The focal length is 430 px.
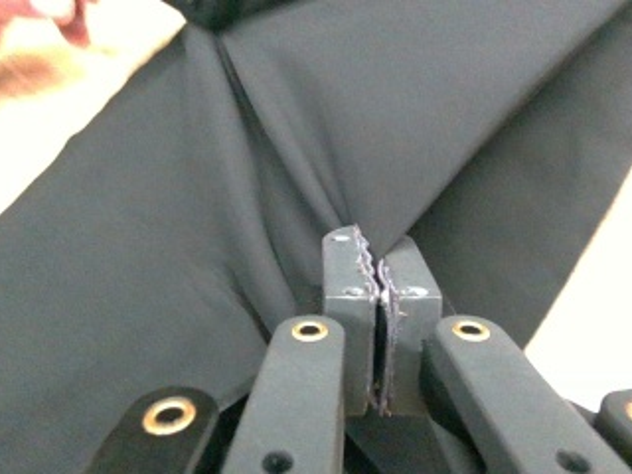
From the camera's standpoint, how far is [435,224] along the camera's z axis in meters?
0.15

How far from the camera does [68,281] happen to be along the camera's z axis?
0.17 m

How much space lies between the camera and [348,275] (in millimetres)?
89

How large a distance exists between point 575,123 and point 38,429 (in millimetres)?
210

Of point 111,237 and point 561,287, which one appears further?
point 111,237

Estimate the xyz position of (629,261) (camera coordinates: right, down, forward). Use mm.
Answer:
(98, 8, 130)

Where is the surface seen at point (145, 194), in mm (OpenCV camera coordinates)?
(-72, -18, 182)

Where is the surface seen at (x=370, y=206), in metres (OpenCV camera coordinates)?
(0.016, -0.009, 0.127)

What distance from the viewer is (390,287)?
0.282 feet

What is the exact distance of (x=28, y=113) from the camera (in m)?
0.23

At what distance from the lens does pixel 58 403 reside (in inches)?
5.61

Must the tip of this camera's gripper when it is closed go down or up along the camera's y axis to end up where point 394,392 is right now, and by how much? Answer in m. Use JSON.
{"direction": "down", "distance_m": 0.024}

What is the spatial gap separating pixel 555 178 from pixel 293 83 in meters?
0.10

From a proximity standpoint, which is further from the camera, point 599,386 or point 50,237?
point 50,237

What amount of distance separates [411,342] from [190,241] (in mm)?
110

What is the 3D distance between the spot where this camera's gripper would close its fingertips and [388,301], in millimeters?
29

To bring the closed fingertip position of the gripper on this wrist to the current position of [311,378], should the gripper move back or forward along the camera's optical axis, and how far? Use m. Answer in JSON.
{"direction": "back", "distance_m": 0.051}

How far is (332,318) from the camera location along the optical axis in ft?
0.27

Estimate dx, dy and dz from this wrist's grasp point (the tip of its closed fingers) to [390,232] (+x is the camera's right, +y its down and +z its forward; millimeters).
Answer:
(8, -8, 4)

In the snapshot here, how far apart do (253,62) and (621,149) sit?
0.473 feet

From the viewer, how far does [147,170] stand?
188 millimetres

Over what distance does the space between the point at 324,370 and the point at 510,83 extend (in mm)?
125

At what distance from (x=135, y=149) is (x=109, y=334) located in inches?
3.35

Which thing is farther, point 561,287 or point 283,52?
point 283,52

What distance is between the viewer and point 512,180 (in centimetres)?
14.8
